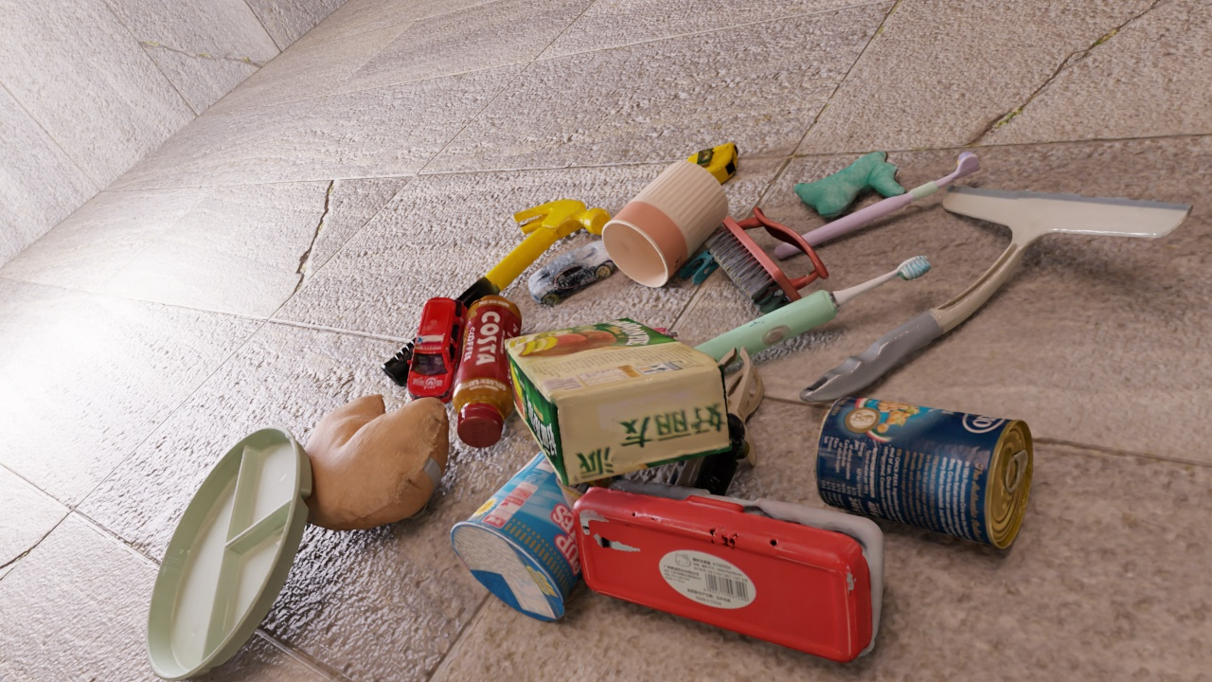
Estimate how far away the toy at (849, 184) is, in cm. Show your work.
Endpoints: (803, 202), (896, 168)
True size ≈ 9.4 cm
Size in pixels = √((896 - 803)² + (202 - 168)²) = 99 px
Focal length ≈ 870 px
Distance = focal length × true size / size in pixels = 870 × 9.4 / 99 = 82.6 cm
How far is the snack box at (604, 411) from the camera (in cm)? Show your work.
Endpoints: (517, 412), (721, 373)
True size ≈ 15.4 cm
Size in pixels = √((721 - 517)² + (412 - 373)²) = 208 px
Distance = focal length × true size / size in pixels = 870 × 15.4 / 208 = 64.4 cm
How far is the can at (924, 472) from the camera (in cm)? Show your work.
Endpoints: (817, 446), (1031, 485)
True size ≈ 13.4 cm
Size in pixels = √((1031 - 817)² + (485 - 446)²) = 218 px
Distance = focal length × true size / size in pixels = 870 × 13.4 / 218 = 53.5 cm
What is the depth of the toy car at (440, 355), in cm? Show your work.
Endpoints: (445, 297), (427, 397)
True size ≈ 10.3 cm
Size in pixels = √((445 - 427)² + (397 - 297)²) = 102 px
Distance = focal length × true size / size in pixels = 870 × 10.3 / 102 = 87.9 cm
